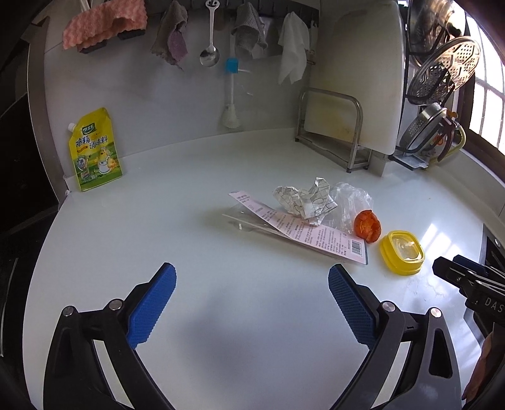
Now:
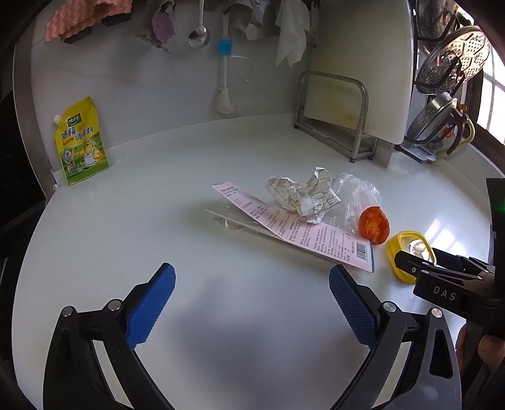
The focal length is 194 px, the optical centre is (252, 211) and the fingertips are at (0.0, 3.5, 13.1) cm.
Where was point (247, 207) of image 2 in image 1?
[259, 212]
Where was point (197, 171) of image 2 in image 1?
[211, 181]
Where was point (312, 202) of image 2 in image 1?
[313, 206]
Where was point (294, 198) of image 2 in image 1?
[298, 204]
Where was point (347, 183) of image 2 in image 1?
[344, 190]
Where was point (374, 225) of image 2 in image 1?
[367, 226]
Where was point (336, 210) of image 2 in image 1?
[334, 214]
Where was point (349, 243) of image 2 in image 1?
[346, 241]
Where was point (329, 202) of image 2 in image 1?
[327, 207]
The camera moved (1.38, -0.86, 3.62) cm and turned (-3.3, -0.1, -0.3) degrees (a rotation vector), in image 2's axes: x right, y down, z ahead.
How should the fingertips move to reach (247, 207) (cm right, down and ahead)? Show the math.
In image 1: (259, 212)
Lens distortion: small
Without the rotation = (259, 212) rotated by (3.3, 0.1, 0.3) degrees = (259, 201)
Shift in x = 259 - 247 = 12 px
Pixels from centre = 259 - 252 = 7 px
Depth = (focal length * move right - pixels from centre * move ahead) / shift = (194 * 1.38 - 7 * 3.62) / 12 = (267.72 - 25.34) / 12 = 242.38 / 12 = 20.2 cm
Right of the camera = (x - centre x) * depth / focal length = (247 - 252) * 20.2 / 194 = -0.5 cm
Down from the camera = (y - centre y) * depth / focal length = (207 - 211) * 20.2 / 194 = -0.4 cm
From the fingertips = (right, down, depth) - fingertips = (-0.5, -0.4, 20.2) - (0.0, 3.5, 13.1) = (-0.5, -3.9, 7.1) cm
Would the fingertips close on that exact spot? no
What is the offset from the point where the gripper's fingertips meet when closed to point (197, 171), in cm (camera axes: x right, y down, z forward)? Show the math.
In image 1: (211, 181)
Lens distortion: too large to triangulate
Depth by eye ~ 31.2 cm
Right of the camera ~ -9.2 cm
Down from the camera ~ -6.6 cm
From the fingertips = (right, down, depth) - fingertips = (-9.2, -6.6, 31.2) - (0.0, 3.5, 13.1) = (-9.2, -10.1, 18.1) cm
Would the fingertips close on that exact spot? no
